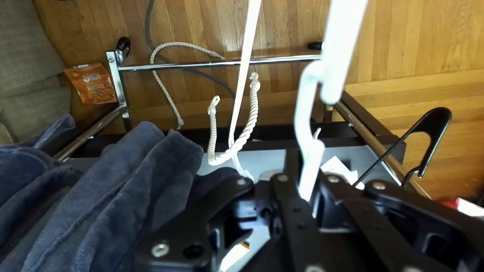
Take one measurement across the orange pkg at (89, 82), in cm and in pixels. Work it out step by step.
Physical size ≈ 14.7 cm
Opposite edges: (85, 64), (95, 103)
Apparent size = √((95 − 85)² + (103 − 64)²) = 40 px
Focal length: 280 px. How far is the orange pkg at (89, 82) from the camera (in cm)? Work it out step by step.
Depth = focal length × physical size ÷ apparent size = 280 × 14.7 ÷ 40 = 102.9 cm
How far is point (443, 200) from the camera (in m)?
1.274
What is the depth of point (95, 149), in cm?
72.3
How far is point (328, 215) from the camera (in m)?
0.115
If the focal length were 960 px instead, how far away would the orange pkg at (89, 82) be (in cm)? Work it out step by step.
Depth = focal length × physical size ÷ apparent size = 960 × 14.7 ÷ 40 = 352.8 cm
